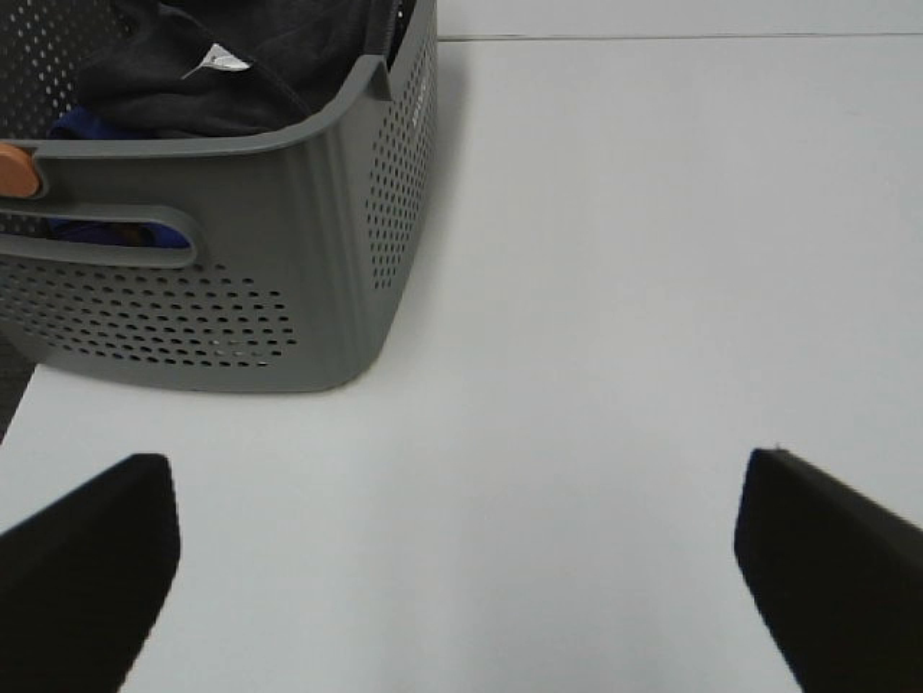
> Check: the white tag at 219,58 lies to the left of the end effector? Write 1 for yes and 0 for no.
1
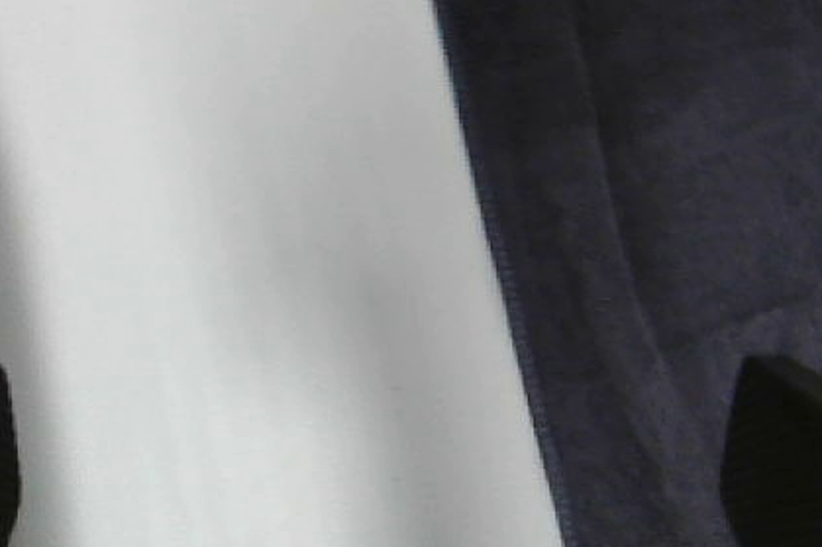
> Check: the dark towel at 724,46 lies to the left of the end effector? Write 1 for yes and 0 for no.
0
